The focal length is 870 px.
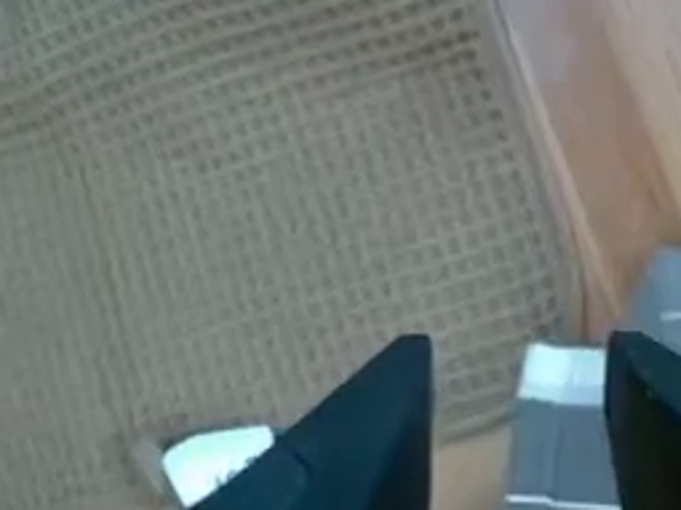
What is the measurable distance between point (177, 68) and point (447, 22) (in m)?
0.104

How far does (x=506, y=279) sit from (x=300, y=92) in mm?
101

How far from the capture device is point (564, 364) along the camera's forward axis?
274 millimetres

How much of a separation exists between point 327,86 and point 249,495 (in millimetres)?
258

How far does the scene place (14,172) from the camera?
353 millimetres

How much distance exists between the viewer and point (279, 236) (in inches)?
12.47

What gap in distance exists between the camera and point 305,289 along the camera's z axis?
12.32 inches

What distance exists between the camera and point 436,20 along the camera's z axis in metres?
0.300

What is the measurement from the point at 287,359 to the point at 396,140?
8.7 centimetres

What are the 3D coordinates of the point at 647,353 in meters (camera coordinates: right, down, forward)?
(0.034, 0.011, 0.093)

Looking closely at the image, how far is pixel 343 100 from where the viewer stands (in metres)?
0.310

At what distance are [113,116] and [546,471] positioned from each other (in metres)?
0.206

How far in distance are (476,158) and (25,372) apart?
19.1 centimetres

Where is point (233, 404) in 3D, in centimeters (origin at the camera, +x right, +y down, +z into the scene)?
(-3.7, 5.4, 32.1)

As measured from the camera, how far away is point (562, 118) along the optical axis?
285 millimetres

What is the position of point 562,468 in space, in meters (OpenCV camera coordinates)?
(0.070, 0.067, 0.268)

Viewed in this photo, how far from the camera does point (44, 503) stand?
0.344m

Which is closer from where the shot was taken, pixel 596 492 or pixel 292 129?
pixel 596 492

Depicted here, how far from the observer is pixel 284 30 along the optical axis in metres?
0.318

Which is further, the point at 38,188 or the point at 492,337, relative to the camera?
the point at 38,188
